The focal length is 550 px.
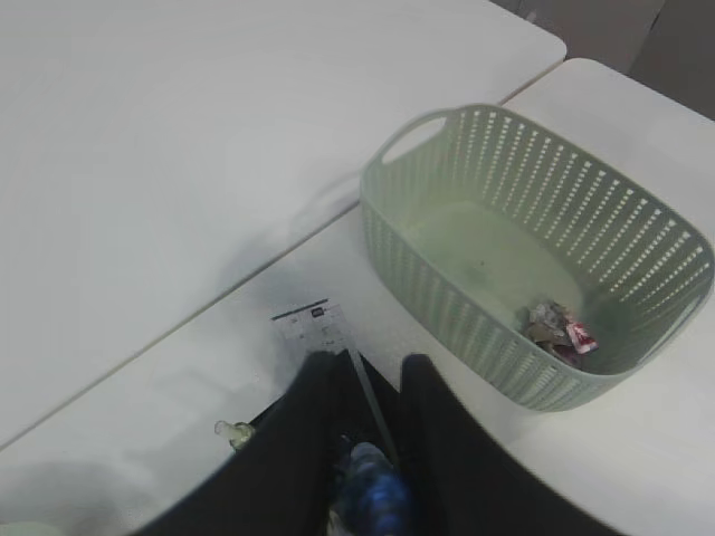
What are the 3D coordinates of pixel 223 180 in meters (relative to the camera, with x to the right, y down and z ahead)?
(-0.120, -0.062, 0.490)

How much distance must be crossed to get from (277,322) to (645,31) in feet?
5.33

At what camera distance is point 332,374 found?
4.19 inches

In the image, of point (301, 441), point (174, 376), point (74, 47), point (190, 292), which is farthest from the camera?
point (74, 47)

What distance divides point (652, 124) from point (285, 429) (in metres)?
0.59

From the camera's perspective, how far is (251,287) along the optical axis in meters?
0.42

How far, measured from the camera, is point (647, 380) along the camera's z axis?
1.277ft

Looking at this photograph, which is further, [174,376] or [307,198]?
[307,198]

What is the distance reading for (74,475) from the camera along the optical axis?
0.33m

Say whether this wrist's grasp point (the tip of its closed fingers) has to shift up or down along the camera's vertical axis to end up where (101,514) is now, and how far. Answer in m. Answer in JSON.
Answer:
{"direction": "down", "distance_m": 0.122}

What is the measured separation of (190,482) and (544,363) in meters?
0.22

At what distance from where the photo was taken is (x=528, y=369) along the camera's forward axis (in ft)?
1.03

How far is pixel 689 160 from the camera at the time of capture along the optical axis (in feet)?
1.74

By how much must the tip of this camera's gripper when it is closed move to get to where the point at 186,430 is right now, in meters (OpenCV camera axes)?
(-0.112, 0.084, 0.233)

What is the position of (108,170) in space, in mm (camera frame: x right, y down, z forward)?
(-221, -70, 490)

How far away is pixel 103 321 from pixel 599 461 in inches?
13.80

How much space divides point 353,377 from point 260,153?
29.9 cm

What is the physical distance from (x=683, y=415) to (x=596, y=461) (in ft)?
0.24

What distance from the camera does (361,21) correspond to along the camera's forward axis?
65.6 cm

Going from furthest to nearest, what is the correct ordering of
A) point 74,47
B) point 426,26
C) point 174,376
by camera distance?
point 426,26 → point 74,47 → point 174,376

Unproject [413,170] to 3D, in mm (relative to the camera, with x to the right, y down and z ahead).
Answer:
(43, -62, 427)

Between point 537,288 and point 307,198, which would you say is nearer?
point 537,288

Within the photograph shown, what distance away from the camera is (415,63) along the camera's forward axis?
61.1 centimetres

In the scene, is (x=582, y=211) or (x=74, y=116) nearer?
(x=582, y=211)

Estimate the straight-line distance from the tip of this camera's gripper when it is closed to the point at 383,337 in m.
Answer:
0.28

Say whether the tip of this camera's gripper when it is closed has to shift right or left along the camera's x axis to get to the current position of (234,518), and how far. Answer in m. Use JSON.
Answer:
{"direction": "left", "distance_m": 0.017}

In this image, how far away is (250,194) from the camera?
481mm
